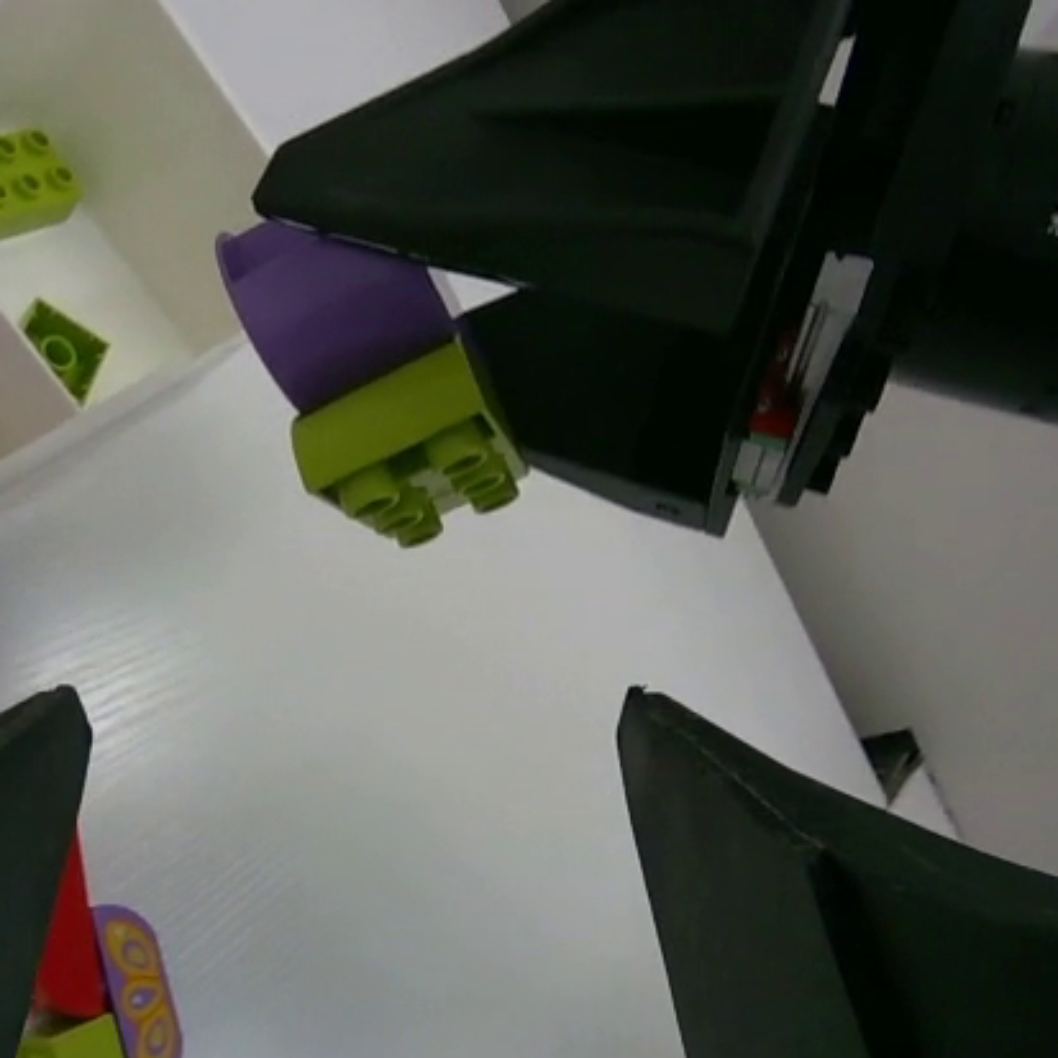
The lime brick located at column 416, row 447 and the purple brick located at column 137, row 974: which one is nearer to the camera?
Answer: The lime brick sits closer.
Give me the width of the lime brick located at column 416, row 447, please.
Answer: 31 millimetres wide.
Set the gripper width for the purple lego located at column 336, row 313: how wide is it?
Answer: About 27 millimetres.
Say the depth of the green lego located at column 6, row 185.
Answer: 380 millimetres, roughly.
